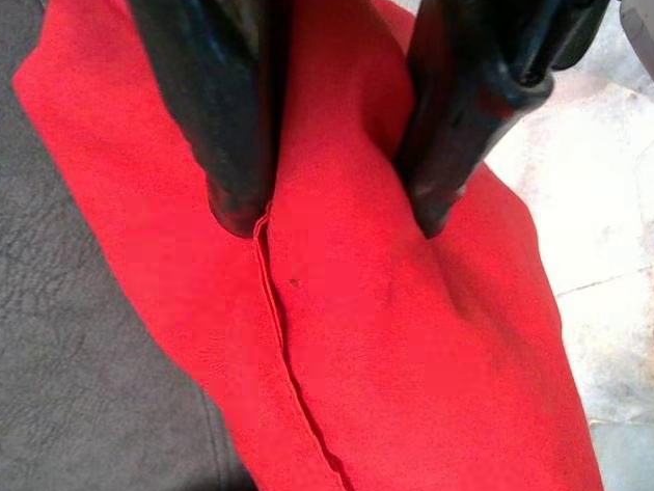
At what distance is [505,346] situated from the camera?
0.327 feet

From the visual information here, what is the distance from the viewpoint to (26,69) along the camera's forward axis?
0.099 meters

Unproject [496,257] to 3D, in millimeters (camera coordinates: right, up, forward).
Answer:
(50, -4, 121)

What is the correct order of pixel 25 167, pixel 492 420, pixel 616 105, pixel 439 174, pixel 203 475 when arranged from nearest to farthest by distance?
pixel 439 174 → pixel 492 420 → pixel 25 167 → pixel 203 475 → pixel 616 105

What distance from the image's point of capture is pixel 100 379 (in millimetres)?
167

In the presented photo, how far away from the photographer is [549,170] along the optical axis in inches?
23.04

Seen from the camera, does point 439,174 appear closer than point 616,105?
Yes

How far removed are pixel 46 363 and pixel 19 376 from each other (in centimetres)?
1.1

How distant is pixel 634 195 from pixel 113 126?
0.706 m

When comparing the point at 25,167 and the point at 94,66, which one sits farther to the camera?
the point at 25,167

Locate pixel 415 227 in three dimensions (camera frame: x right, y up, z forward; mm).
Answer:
(16, 3, 73)

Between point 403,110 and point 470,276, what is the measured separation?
0.058 m

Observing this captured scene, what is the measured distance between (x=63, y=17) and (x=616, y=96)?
68.7 centimetres

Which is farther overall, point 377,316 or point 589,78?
point 589,78

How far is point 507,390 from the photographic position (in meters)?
0.092

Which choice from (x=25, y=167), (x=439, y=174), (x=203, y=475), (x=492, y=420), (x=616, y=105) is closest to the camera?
(x=439, y=174)

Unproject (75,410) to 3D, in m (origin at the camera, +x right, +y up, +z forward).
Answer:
(-0.103, -0.068, 0.167)

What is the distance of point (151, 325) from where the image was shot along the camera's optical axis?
0.116 metres

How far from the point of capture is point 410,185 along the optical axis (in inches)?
2.67

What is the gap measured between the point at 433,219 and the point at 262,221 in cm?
3.1

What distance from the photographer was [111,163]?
0.343 feet

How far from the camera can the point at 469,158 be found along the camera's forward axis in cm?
6.0
